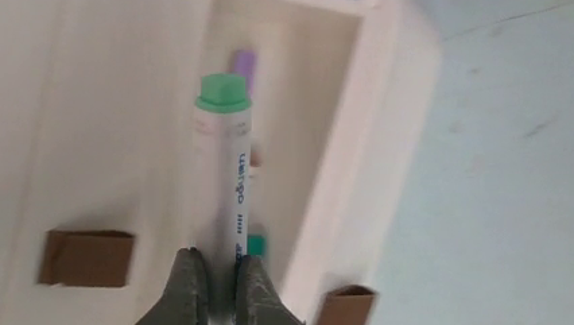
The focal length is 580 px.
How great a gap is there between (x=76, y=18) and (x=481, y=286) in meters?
0.204

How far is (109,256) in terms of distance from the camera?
0.212 m

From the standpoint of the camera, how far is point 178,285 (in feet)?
0.364

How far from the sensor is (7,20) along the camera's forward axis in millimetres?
163

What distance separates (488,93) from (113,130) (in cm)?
16.6

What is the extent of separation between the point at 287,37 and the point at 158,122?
95 mm

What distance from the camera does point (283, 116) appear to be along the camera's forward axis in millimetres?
302

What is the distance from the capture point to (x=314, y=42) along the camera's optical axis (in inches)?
11.47

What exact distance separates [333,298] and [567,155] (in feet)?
0.383

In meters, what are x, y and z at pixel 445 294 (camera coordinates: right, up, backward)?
(0.073, -0.062, -0.274)

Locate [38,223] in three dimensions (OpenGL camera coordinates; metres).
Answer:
(-0.085, -0.021, -0.190)

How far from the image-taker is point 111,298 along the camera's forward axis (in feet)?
0.752

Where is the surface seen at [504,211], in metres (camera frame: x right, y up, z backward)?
(0.096, -0.022, -0.265)

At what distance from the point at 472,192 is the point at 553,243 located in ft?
0.129

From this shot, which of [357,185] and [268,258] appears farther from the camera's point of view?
[268,258]

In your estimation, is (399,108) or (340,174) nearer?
(340,174)

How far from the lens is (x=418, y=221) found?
0.281 meters

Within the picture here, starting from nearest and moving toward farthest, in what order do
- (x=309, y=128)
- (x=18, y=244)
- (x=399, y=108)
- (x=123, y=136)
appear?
(x=18, y=244)
(x=123, y=136)
(x=399, y=108)
(x=309, y=128)

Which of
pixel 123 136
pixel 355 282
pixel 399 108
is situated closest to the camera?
pixel 123 136

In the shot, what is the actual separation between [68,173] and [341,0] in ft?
0.386

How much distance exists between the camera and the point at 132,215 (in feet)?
0.762

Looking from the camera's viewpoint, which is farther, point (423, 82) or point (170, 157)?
point (423, 82)

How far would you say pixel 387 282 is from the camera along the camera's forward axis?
0.286 m
